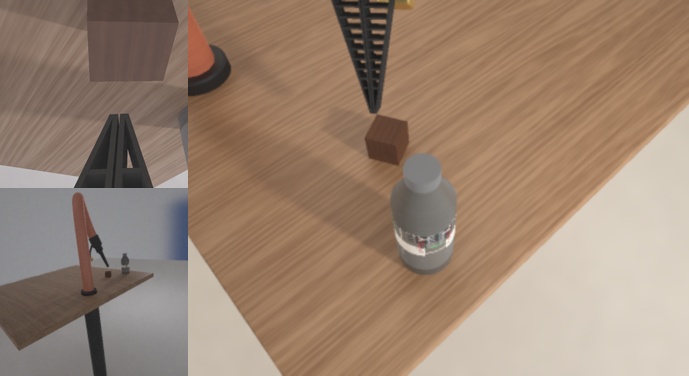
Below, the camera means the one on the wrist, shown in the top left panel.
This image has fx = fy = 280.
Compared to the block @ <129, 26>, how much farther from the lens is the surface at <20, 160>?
19.4 cm.
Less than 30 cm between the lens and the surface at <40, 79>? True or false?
True.
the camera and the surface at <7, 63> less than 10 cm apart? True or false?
False.
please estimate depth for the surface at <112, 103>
23.1 cm.
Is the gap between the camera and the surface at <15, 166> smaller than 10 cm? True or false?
False.
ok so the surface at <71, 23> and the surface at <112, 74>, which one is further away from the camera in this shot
The surface at <71, 23>.
